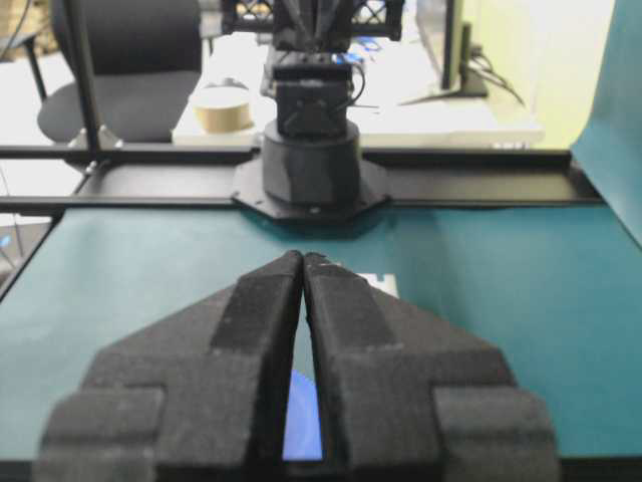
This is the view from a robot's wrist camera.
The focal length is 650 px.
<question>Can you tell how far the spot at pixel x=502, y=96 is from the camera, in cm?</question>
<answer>122 cm</answer>
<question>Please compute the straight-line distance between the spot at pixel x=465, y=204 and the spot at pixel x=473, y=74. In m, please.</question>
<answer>0.59 m</answer>
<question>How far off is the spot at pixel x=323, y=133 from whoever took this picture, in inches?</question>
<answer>28 in</answer>
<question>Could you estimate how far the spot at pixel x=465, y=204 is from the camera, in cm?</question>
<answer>82 cm</answer>
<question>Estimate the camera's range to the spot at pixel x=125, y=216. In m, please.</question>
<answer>0.79 m</answer>
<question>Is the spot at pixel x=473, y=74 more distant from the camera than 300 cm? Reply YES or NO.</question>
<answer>NO</answer>
